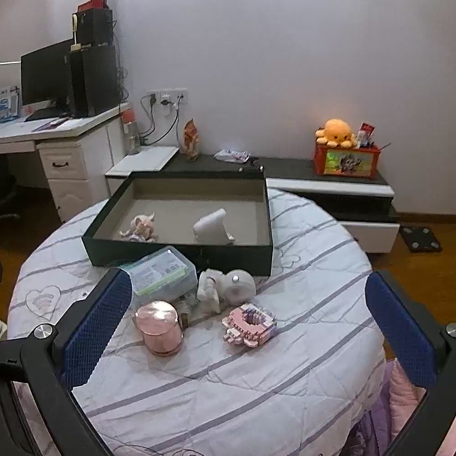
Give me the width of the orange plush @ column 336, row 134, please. In reality, the orange plush @ column 336, row 134 is 19.5 cm wide.
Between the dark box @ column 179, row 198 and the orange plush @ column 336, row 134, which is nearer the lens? In the comparison between the orange plush @ column 336, row 134 and the dark box @ column 179, row 198, the closer to the camera is the dark box.
